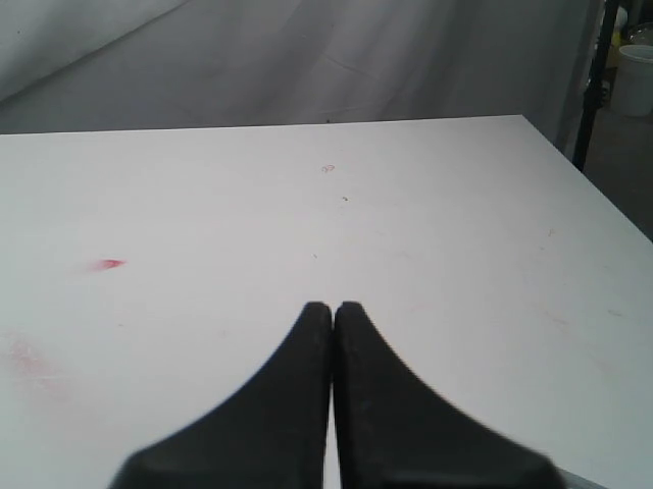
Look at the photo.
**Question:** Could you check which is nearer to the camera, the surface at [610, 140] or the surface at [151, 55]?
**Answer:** the surface at [151, 55]

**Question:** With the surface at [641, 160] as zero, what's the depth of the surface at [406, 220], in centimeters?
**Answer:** -162.8 centimeters

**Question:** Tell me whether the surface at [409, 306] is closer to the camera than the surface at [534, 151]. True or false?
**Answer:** true

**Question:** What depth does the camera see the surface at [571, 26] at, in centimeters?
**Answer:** 94.9 centimeters

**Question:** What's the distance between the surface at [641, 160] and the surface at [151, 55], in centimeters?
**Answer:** 202.5 centimeters

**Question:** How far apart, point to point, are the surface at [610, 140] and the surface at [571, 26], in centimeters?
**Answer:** 156.6 centimeters

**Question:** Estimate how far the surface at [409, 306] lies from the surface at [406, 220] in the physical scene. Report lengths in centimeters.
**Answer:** 11.9 centimeters

